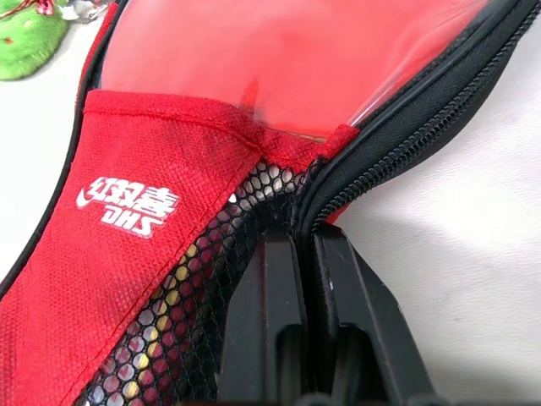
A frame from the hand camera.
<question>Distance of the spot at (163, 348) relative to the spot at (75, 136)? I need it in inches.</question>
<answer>4.4</answer>
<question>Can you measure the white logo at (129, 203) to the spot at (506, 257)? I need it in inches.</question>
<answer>4.4</answer>
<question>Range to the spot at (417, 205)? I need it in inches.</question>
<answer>4.2</answer>
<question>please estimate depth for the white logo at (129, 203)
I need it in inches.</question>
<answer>4.0</answer>
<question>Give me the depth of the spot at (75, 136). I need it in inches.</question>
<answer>5.9</answer>
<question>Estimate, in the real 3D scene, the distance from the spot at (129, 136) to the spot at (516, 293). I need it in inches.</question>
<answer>5.1</answer>
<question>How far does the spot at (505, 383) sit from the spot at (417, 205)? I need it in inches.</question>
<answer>2.1</answer>
